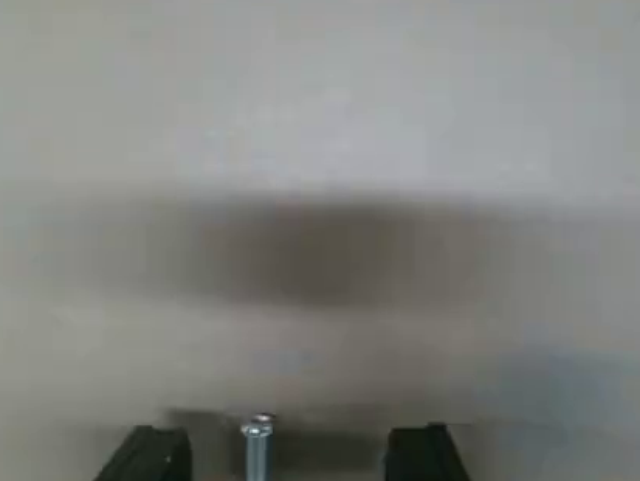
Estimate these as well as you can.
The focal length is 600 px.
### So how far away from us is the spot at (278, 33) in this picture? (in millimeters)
The spot at (278, 33) sits about 162 millimeters away.

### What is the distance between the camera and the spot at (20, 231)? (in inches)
Around 6.7 inches.

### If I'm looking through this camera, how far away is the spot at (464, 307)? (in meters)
It's roughly 0.165 meters from the lens.

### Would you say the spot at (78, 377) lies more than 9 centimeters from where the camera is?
Yes

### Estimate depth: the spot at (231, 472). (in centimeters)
Depth: 17.3 centimeters.

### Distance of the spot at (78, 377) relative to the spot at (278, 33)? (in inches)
Estimated: 4.4 inches.

